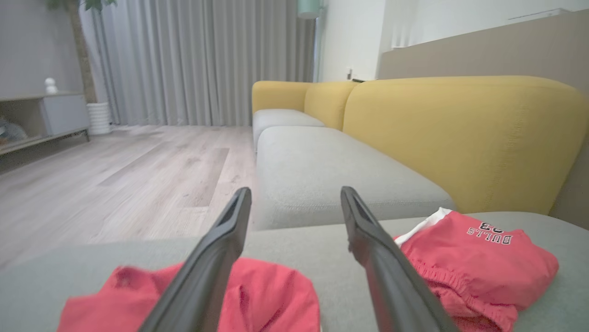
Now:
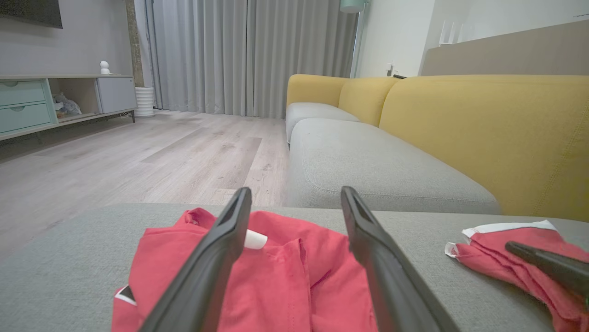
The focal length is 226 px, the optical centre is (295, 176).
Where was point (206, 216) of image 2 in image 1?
[137, 274]
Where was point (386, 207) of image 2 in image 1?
hidden
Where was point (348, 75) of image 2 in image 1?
[311, 79]
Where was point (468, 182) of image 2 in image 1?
[424, 183]
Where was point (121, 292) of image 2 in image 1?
out of view
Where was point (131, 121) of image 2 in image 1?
[85, 140]
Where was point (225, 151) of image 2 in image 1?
[191, 165]
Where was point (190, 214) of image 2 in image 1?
[117, 275]
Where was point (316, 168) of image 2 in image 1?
[278, 182]
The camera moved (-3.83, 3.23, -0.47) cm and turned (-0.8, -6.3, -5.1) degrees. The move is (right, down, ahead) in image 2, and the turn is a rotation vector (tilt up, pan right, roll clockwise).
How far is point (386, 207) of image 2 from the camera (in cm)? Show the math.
In image 1: hidden, so can't triangulate
Estimated depth ≈ 55.8 cm
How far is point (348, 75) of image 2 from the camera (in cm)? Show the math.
In image 1: (311, 79)
Lens distortion: small
Without the rotation = (311, 79) rotated by (0.8, 6.3, 5.1) degrees = (345, 77)
Parallax in x = 345 − 348 = -3 px, too small to triangulate
Estimated depth ≈ 340.5 cm
